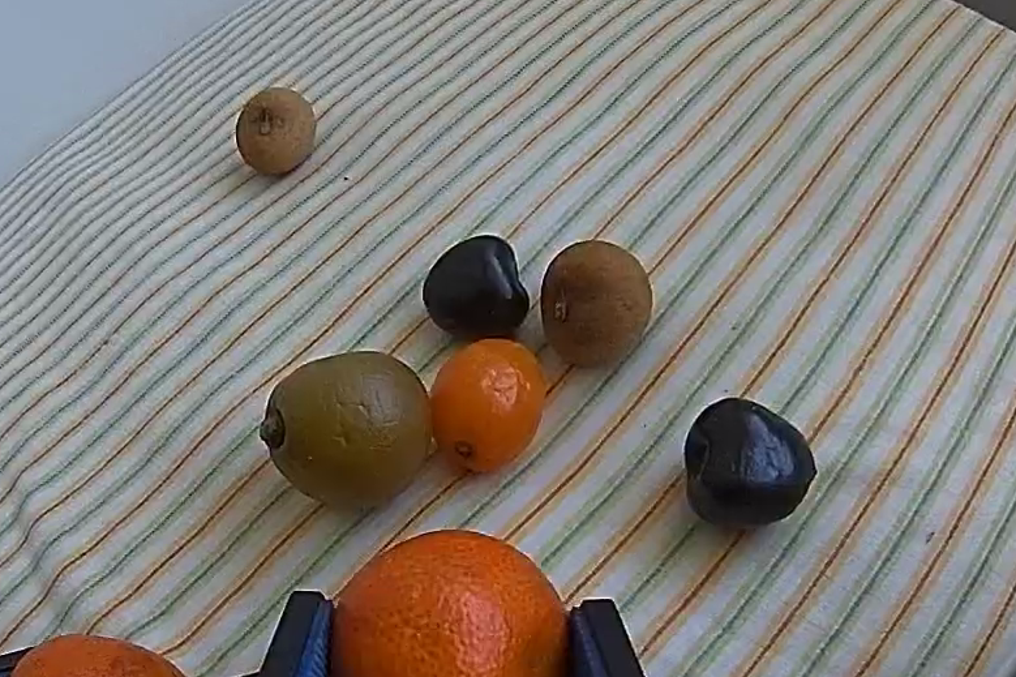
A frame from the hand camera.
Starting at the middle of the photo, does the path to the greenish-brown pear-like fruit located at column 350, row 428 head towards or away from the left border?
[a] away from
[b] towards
[b] towards
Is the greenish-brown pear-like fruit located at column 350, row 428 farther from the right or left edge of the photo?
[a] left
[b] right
[b] right
